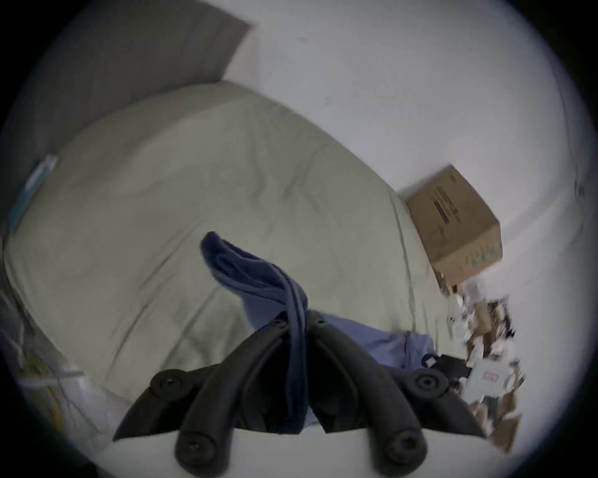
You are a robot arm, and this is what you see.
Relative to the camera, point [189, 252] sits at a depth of 0.22 m.
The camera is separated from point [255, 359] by 0.06 m.
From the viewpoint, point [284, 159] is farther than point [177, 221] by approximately 0.27 m.
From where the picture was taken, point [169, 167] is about 0.27 m away.
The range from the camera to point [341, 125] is 0.87 m.
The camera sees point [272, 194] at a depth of 0.39 m.
